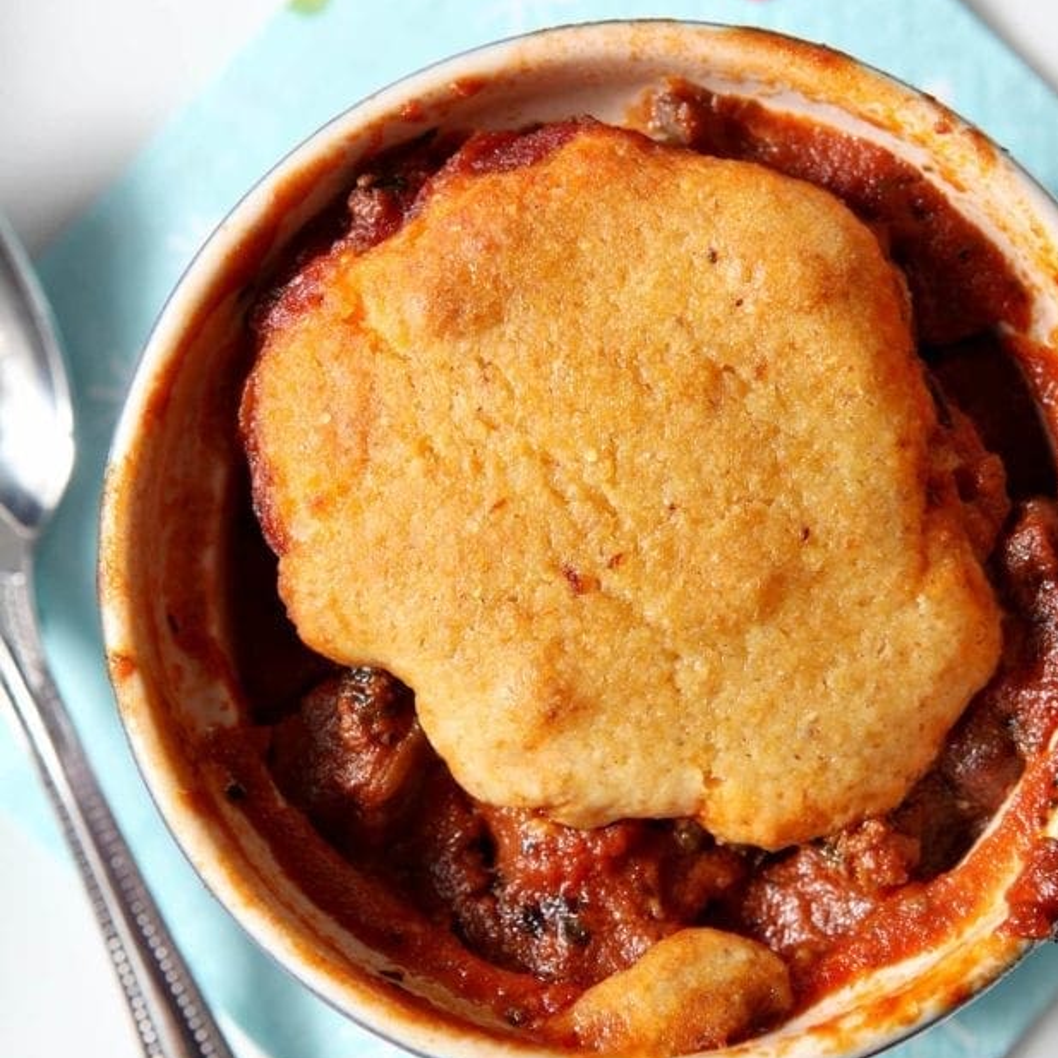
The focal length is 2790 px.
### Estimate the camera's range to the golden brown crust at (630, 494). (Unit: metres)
0.263 m

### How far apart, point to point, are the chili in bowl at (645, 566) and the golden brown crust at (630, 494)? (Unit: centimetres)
0.7 cm

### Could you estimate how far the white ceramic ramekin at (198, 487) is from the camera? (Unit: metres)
0.283 m

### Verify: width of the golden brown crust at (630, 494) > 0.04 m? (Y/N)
Y

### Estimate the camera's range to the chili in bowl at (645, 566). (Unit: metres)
0.263 m

